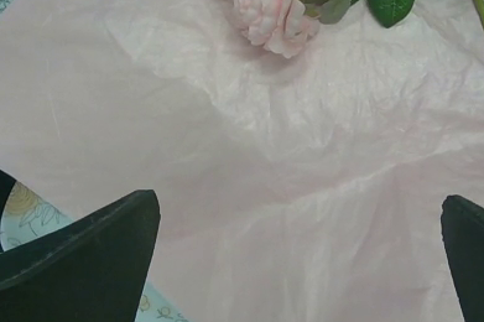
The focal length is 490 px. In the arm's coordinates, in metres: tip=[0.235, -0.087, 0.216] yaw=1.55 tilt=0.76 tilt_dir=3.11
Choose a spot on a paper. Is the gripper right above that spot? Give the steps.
Paper: at (302, 174)
Where the gripper would land: (299, 137)
Error right in the picture ≈ 0.002 m
Error up in the picture ≈ -0.025 m
Picture right, in the arm's axes = (cos(yaw), sin(yaw)) = (cos(1.55), sin(1.55)) = (0.021, 1.000)
Picture up, in the arm's axes = (-sin(yaw), cos(yaw)) = (-1.000, 0.021)
Move = error right * picture right + error up * picture up = 0.002 * (0.021, 1.000) + (-0.025) * (-1.000, 0.021) = (0.025, 0.001) m
Goal = tip + move = (0.235, -0.087) + (0.025, 0.001) = (0.260, -0.086) m
Distance to move = sqrt(0.025^2 + 0.001^2) = 0.025 m
Lined up (within 0.02 m)? 0.025 >= 0.02, so no
